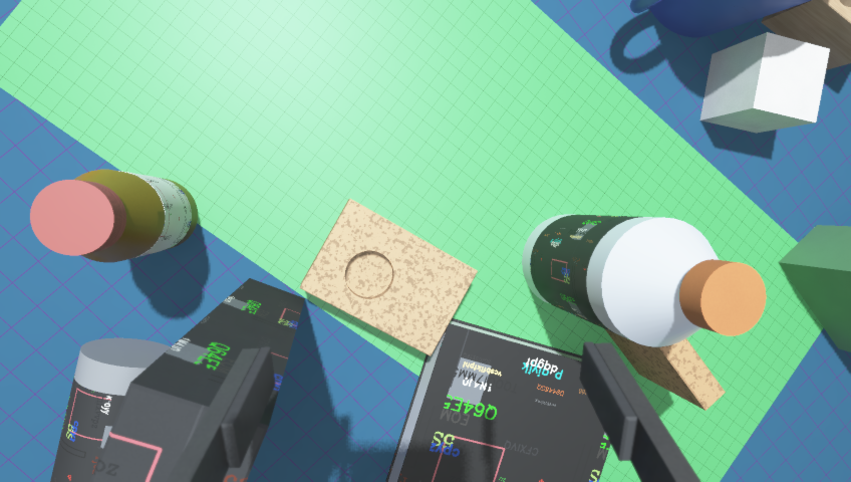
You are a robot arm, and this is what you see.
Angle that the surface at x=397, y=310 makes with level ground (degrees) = 0
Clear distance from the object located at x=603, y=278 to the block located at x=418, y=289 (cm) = 4.0
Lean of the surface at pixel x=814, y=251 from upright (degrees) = 0
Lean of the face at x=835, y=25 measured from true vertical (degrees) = 0
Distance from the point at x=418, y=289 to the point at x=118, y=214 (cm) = 16.1
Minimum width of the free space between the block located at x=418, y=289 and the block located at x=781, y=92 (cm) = 20.0
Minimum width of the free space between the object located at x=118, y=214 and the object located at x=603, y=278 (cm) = 20.9
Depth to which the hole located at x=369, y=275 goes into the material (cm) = 0.7
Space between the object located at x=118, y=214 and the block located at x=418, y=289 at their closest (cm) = 7.1
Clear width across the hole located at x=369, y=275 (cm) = 2.9
